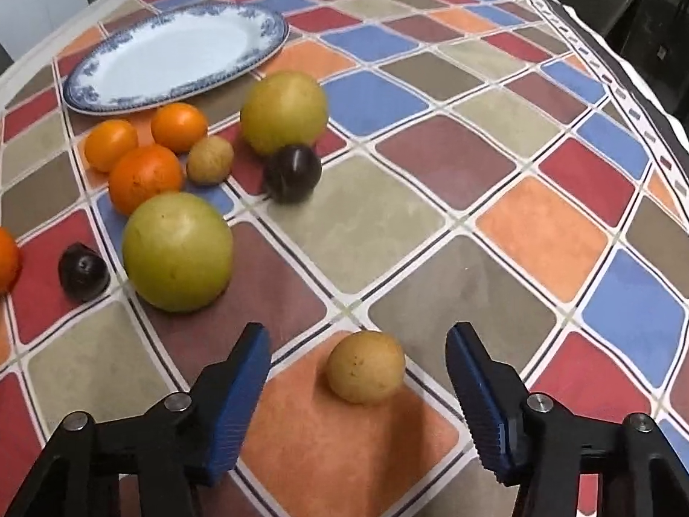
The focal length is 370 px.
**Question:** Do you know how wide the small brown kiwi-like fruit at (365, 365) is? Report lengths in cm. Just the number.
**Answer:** 2.9

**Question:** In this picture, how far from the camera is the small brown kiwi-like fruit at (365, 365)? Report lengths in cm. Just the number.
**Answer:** 12.1

